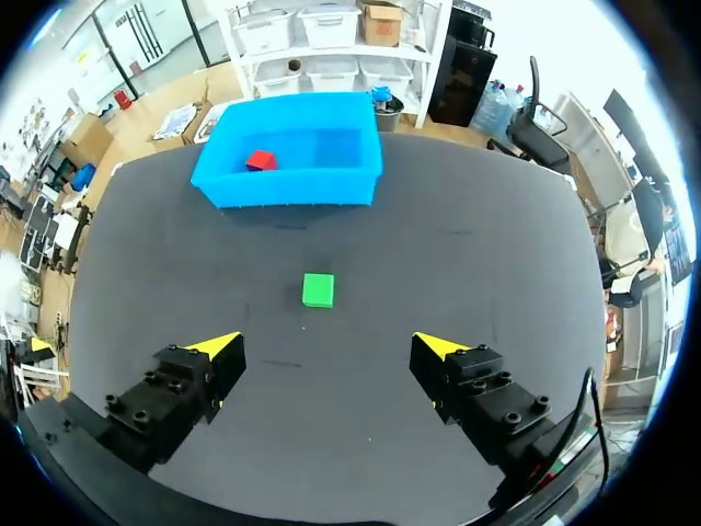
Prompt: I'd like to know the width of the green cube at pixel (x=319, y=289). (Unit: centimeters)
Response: roughly 3.1 cm

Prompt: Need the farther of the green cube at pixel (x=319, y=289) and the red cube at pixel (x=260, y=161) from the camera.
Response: The red cube, I'd say.

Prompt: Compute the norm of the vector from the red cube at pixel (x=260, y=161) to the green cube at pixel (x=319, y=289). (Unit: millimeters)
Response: Around 189 mm.

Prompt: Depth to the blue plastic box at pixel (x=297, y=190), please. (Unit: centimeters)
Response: The blue plastic box at pixel (x=297, y=190) sits about 25.7 cm away.

